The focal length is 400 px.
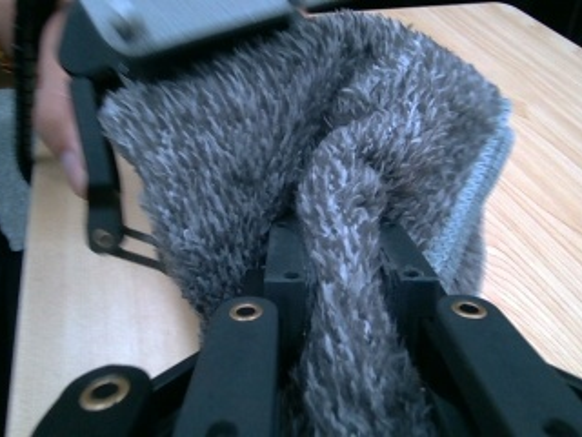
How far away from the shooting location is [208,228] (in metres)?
0.088

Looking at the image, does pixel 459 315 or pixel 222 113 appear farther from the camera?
pixel 222 113

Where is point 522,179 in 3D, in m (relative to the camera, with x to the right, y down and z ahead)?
(0.184, -0.031, 0.309)

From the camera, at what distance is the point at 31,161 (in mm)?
275

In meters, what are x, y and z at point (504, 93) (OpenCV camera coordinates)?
(0.215, -0.125, 0.391)

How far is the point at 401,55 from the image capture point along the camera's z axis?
9.6 cm

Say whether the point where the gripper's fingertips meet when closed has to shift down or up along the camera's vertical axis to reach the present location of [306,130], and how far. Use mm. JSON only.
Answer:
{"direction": "up", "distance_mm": 27}

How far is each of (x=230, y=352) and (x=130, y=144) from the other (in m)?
0.057

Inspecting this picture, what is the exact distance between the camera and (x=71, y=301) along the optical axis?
216 mm

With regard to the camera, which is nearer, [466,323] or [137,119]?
[466,323]

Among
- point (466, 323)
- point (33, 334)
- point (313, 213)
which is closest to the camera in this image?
point (466, 323)

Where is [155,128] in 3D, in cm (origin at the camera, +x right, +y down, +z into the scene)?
(-3.1, -2.0, 9.0)

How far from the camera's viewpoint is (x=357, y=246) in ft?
0.270

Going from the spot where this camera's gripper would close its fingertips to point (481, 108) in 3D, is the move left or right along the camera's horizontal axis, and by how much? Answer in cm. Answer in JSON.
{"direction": "right", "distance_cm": 3.7}

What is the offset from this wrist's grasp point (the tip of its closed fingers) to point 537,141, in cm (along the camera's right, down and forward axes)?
(20.6, -7.5, 23.0)

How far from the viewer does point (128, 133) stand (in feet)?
0.311

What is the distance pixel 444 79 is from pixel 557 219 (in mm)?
248

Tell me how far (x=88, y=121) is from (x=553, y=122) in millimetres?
398

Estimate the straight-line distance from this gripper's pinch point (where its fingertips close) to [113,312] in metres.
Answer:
0.154

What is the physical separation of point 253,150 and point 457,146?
0.168 ft

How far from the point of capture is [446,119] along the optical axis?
95mm

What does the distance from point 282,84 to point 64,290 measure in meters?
0.192

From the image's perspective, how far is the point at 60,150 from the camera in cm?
13.6

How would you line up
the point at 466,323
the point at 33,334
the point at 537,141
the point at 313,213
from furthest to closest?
the point at 537,141
the point at 33,334
the point at 313,213
the point at 466,323

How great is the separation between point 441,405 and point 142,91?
0.106m

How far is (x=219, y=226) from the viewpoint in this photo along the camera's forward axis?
0.292 ft
